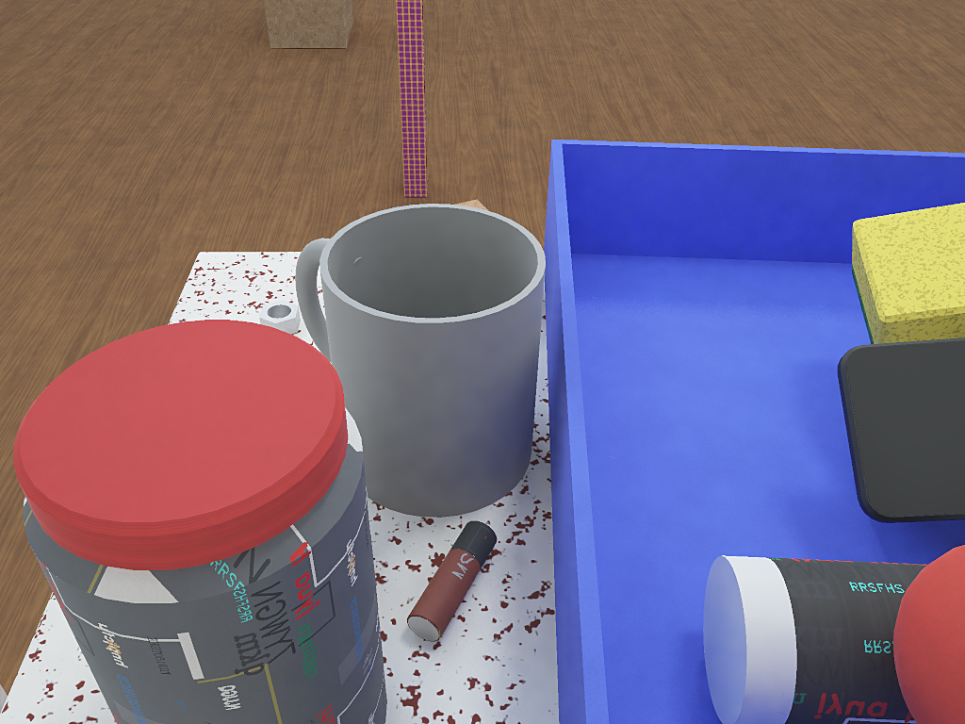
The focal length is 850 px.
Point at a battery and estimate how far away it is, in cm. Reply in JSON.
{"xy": [451, 582], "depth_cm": 31.9}
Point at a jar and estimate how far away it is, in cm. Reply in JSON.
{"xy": [208, 528], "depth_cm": 17.5}
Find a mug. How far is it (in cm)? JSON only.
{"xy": [432, 373], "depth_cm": 31.2}
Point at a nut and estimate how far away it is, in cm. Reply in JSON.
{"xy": [281, 316], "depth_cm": 47.0}
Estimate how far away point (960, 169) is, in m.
0.483
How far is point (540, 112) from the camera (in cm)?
227.3
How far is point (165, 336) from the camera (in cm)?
22.2
